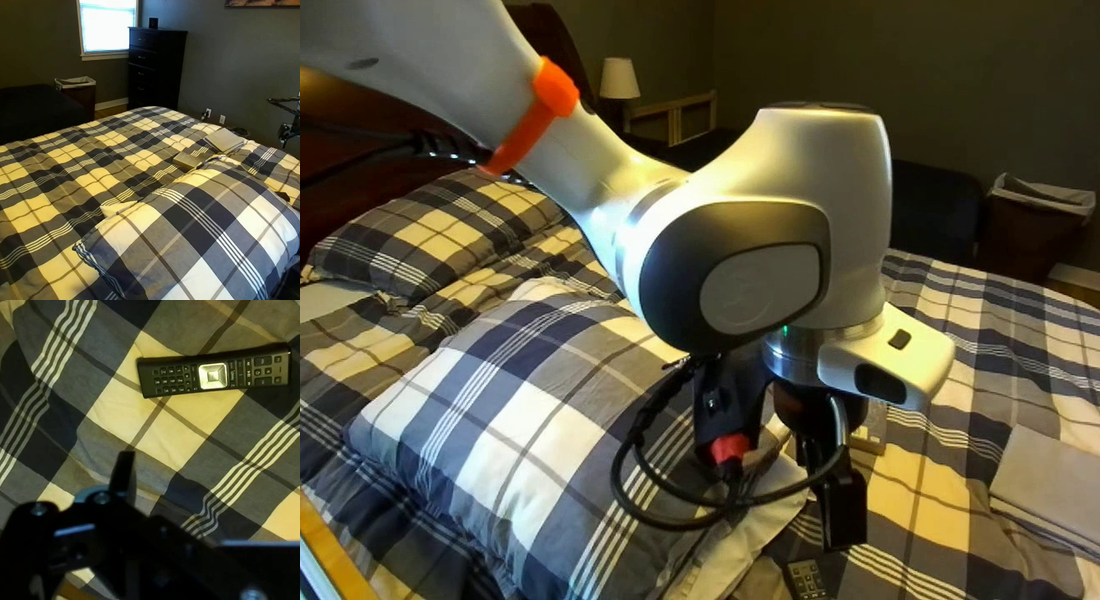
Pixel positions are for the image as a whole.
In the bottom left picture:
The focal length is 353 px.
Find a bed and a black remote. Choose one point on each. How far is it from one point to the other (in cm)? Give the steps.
Bed: pixel (121, 420), depth ≈ 49.7 cm
Black remote: pixel (164, 379), depth ≈ 45.1 cm
Gap in the image plane ≈ 7.9 cm
Depth gap = 49.7 - 45.1 = 4.6 cm
Straight-line distance = √(gap in the image plane² + depth gap²) = √(7.9² + 4.6²) = 9.1 cm
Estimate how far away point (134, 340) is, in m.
0.434
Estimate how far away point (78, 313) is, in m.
0.431
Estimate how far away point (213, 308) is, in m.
0.409
